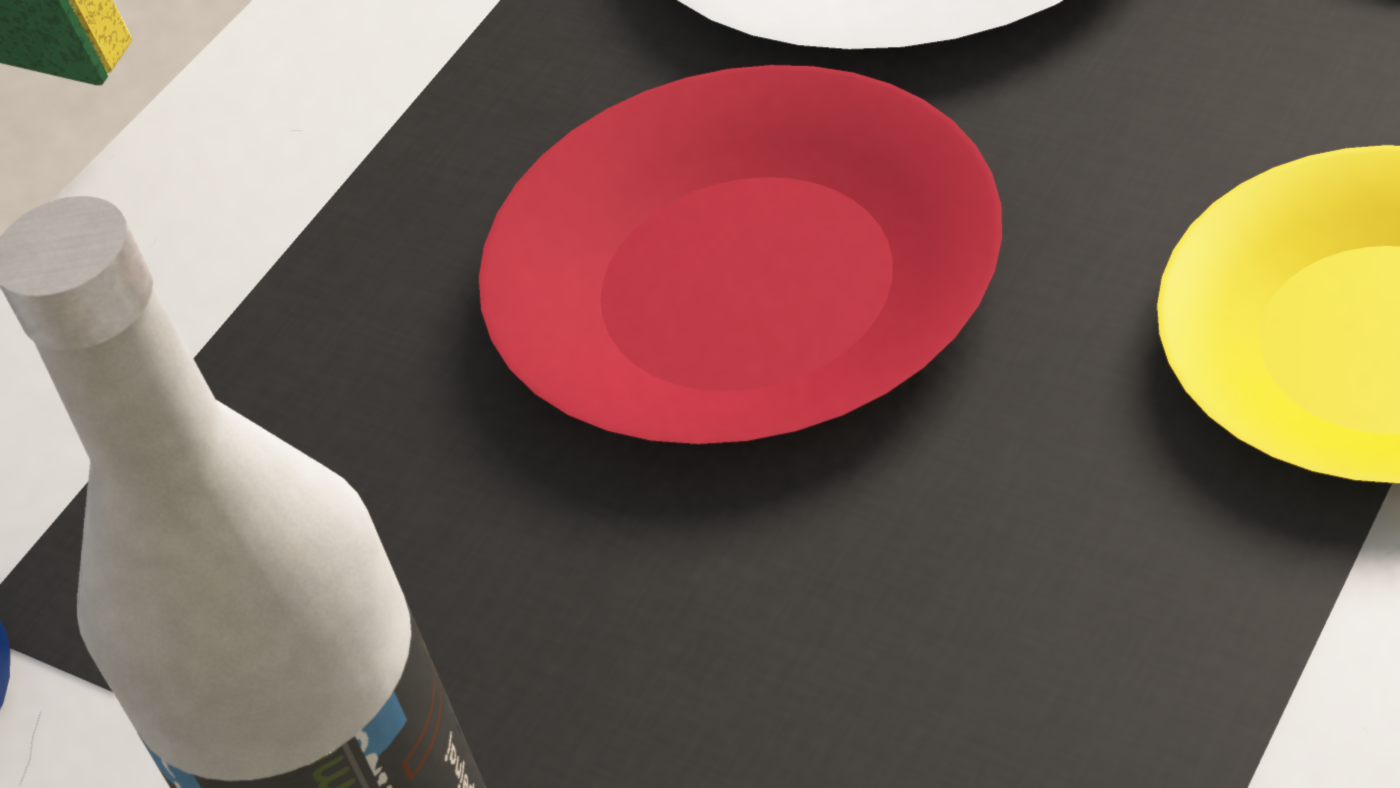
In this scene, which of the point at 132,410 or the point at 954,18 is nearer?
the point at 132,410

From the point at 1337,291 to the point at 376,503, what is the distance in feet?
1.126

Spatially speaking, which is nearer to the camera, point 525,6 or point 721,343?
point 721,343

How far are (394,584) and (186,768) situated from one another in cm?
6.9

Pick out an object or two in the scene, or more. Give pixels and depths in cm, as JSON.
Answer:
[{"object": "plate", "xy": [740, 254], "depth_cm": 91.6}]

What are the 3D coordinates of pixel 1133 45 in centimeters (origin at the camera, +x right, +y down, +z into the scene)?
(16.9, -13.6, 96.2)

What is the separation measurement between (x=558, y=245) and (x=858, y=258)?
0.370 feet

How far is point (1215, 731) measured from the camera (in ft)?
2.462

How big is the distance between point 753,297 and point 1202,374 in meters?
0.170

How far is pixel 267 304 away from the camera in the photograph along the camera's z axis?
94.8 cm

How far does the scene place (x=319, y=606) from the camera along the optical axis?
59.0 centimetres

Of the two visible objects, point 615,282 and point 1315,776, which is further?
point 615,282

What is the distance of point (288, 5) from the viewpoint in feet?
3.520

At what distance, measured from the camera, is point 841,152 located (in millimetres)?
935

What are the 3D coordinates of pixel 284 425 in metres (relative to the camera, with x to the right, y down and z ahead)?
(-0.152, 0.012, 0.903)

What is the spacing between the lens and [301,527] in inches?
23.12

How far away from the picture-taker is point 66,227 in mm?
531

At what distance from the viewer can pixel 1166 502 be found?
31.95 inches
